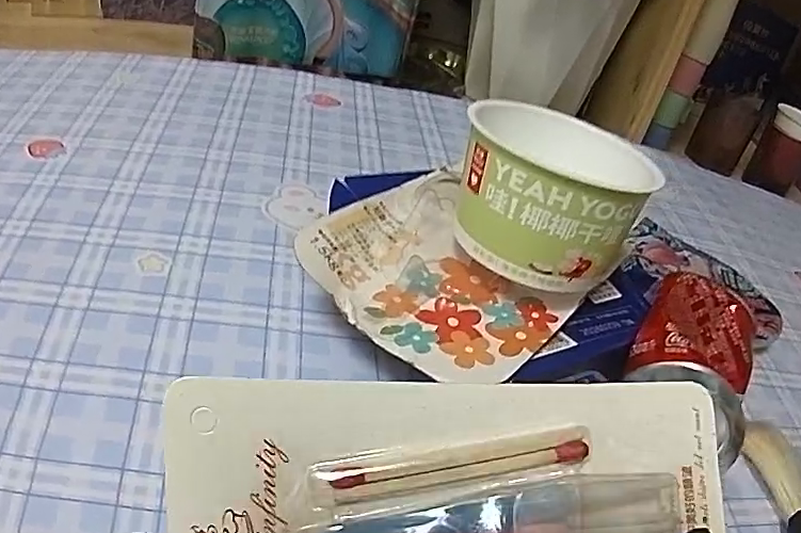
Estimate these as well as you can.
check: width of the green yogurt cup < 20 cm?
yes

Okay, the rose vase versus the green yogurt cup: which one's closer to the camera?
The green yogurt cup is nearer the lens.

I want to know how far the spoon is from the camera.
About 30.4 cm from the camera.

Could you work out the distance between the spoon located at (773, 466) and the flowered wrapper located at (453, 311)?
Just about 19.0 cm.

